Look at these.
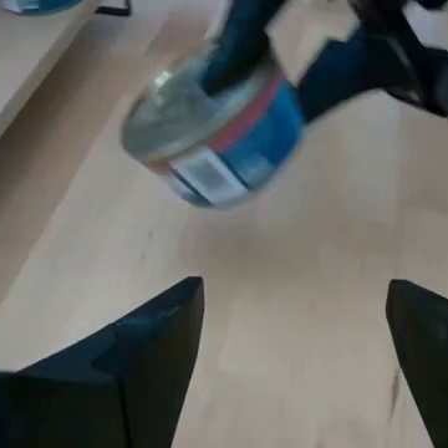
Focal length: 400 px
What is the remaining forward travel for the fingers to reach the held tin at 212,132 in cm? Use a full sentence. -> The remaining forward travel before the fingers are even with the held tin at 212,132 is 7.0 cm.
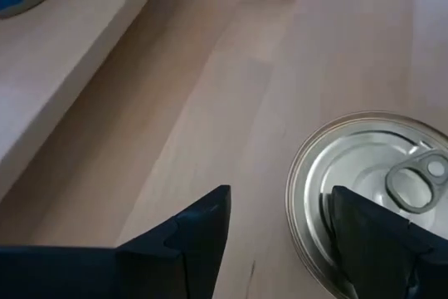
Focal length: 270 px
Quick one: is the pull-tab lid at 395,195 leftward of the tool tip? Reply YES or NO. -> NO
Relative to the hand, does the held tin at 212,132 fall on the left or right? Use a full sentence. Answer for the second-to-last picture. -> Aligning the TCP with the held tin at 212,132 requires a shift to the left.
